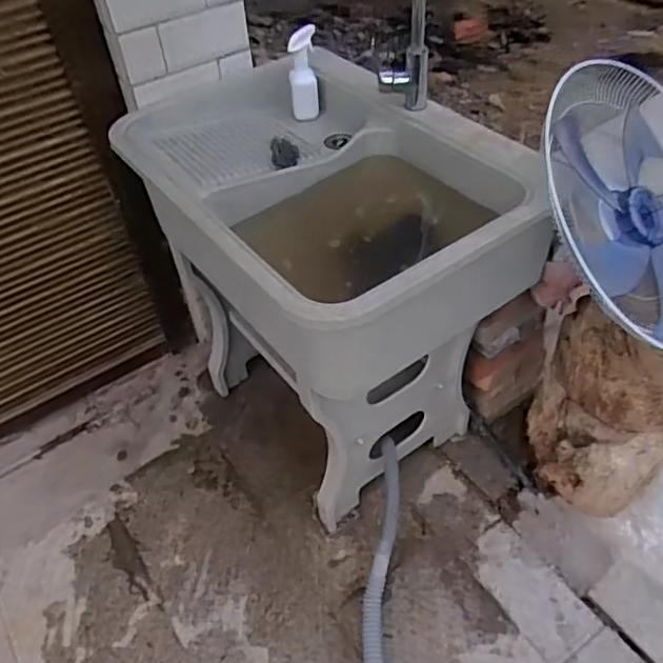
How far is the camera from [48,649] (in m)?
1.259

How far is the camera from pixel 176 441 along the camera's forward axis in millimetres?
1585

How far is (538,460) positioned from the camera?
1.445 meters

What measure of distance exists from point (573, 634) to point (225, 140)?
4.000 ft

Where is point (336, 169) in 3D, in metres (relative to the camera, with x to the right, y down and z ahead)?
(0.010, -0.327, 1.259)

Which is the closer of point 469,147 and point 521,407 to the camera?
point 469,147

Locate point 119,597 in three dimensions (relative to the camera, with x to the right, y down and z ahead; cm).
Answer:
(-45.4, 56.9, 133.2)

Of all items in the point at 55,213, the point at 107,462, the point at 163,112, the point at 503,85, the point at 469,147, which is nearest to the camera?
the point at 469,147

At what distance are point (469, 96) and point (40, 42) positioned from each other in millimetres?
1907

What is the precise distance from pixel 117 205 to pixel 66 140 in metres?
0.188

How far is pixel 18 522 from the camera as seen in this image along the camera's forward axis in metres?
1.428

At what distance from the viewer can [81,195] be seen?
1.366 m

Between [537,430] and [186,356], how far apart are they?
95.6 cm

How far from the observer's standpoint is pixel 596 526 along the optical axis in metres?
1.374

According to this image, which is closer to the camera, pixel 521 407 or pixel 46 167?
pixel 46 167

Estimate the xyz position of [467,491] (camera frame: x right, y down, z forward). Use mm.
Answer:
(321, 378, 1465)

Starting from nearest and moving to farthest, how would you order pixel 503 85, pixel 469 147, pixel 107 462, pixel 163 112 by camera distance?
pixel 469 147 → pixel 163 112 → pixel 107 462 → pixel 503 85

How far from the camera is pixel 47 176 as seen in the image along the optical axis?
1302 mm

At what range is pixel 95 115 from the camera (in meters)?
1.261

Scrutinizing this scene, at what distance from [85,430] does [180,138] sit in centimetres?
80.0

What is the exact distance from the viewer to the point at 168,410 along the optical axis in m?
1.644

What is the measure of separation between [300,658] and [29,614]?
0.572 m
